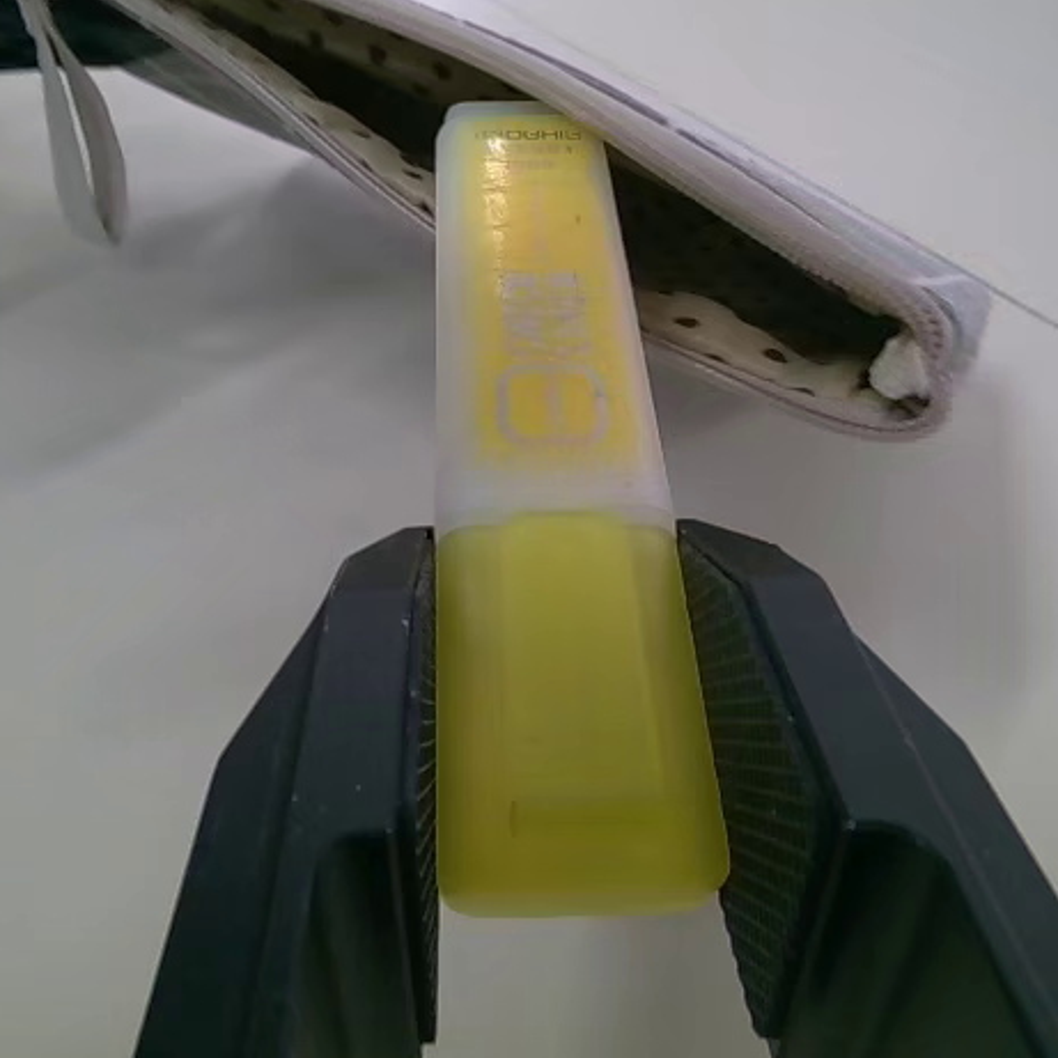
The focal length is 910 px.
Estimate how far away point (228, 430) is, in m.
0.190
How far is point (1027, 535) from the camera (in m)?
0.189
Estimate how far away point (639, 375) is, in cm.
10.5
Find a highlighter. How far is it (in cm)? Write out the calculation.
Pixel: (556, 554)
Edge pixels: (438, 511), (672, 508)
Size in the image = √((672 - 438)² + (511 - 508)²) = 234 px
Real size ≈ 2.4 cm
Distance = focal length · real size / size in the image = 910 · 2.4 / 234 = 9.3 cm
